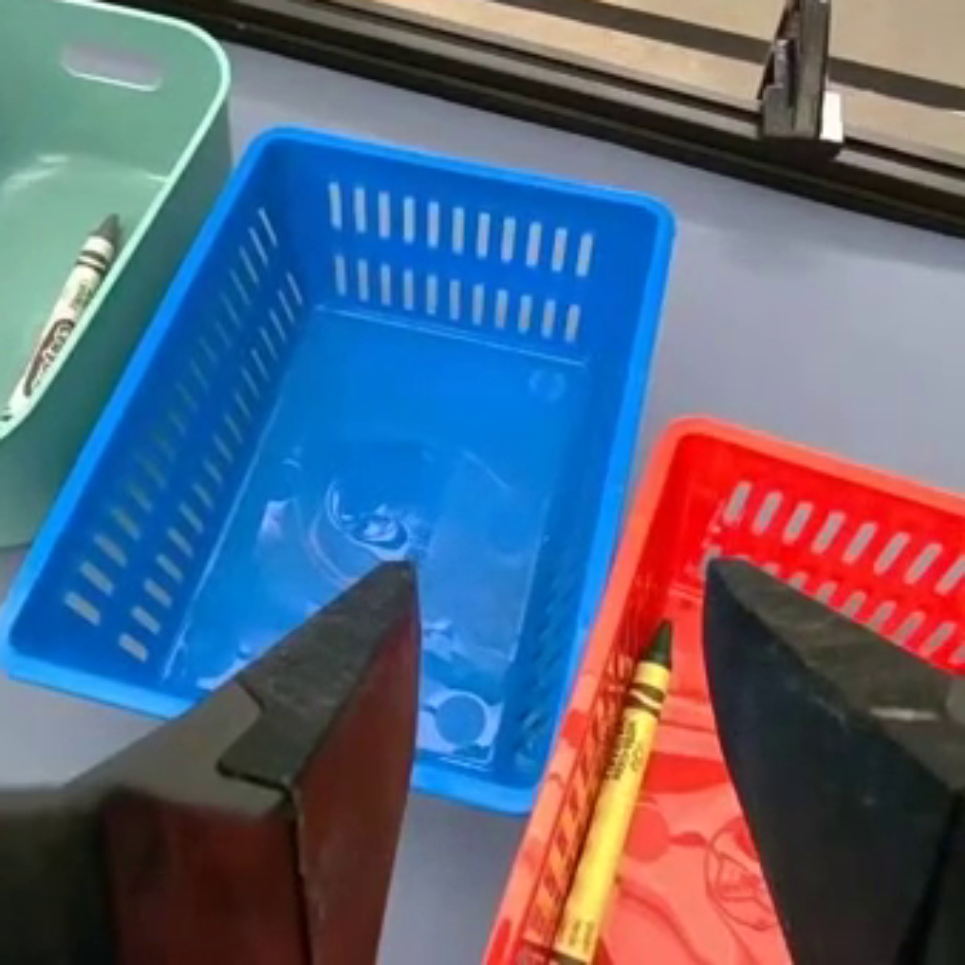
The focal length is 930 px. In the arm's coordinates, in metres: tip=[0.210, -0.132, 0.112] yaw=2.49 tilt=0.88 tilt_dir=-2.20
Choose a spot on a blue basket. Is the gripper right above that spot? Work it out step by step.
Blue basket: at (382, 391)
Where the gripper would land: (553, 737)
Gap right in the image: about -0.044 m
Gap up in the image: about 0.110 m
Image right, in the arm's axes = (cos(yaw), sin(yaw)) = (cos(2.49), sin(2.49)) = (-0.795, 0.606)
Image up, in the arm's axes = (-sin(yaw), cos(yaw)) = (-0.606, -0.795)
Move = gap right * image right + gap up * image up = -0.044 * (-0.795, 0.606) + 0.110 * (-0.606, -0.795) = (-0.032, -0.114) m
New position = tip + move = (0.210, -0.132) + (-0.032, -0.114) = (0.178, -0.246) m
Distance to move = sqrt((-0.032)^2 + (-0.114)^2) = 0.118 m
Lined up (within 0.02 m)? 0.118 >= 0.02, so no
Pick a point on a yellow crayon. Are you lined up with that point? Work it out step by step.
Yellow crayon: at (590, 892)
Where the gripper would land: (553, 737)
Gap right in the image: about 0.009 m
Gap up in the image: about -0.022 m
Image right, in the arm's axes = (cos(yaw), sin(yaw)) = (cos(2.49), sin(2.49)) = (-0.795, 0.606)
Image up, in the arm's axes = (-sin(yaw), cos(yaw)) = (-0.606, -0.795)
Move = gap right * image right + gap up * image up = 0.009 * (-0.795, 0.606) + (-0.022) * (-0.606, -0.795) = (0.006, 0.023) m
New position = tip + move = (0.210, -0.132) + (0.006, 0.023) = (0.216, -0.109) m
Distance to move = sqrt(0.006^2 + 0.023^2) = 0.024 m
Lined up (within 0.02 m)? 0.024 >= 0.02, so no
